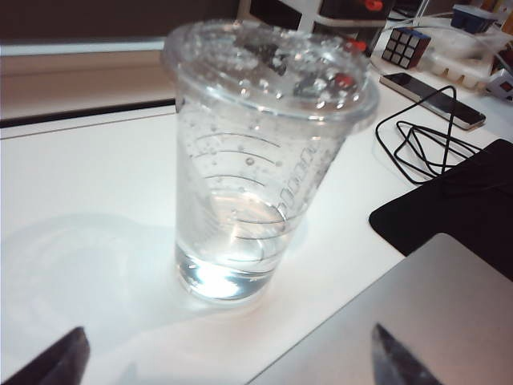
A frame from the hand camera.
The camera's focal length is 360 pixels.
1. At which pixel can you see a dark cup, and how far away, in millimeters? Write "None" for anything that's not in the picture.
None
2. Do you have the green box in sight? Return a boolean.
False
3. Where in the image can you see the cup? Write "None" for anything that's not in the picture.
(257, 160)
